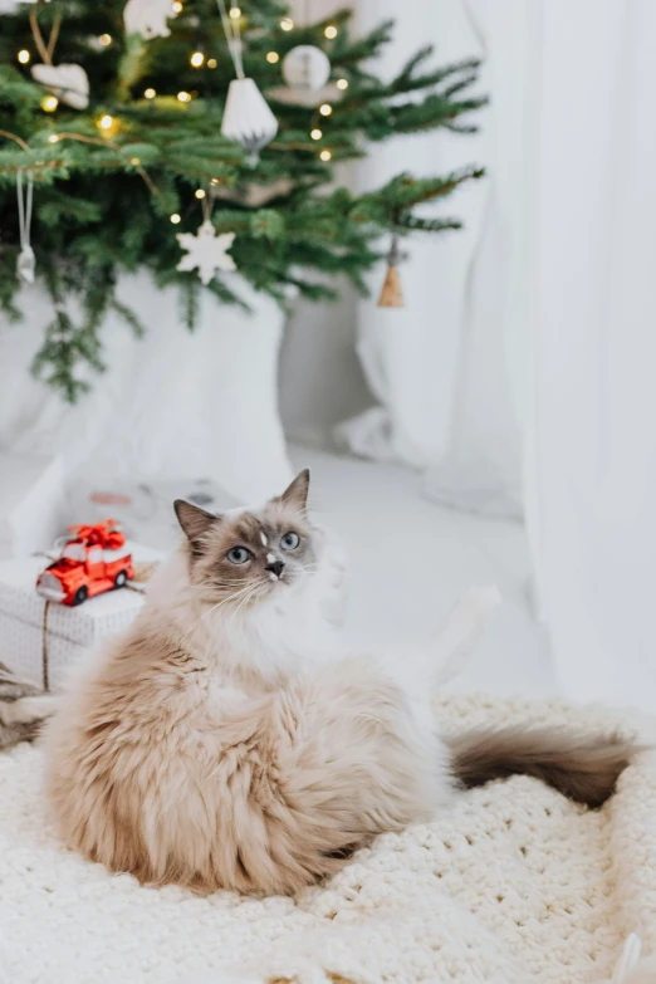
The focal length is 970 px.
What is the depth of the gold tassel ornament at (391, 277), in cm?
170.6
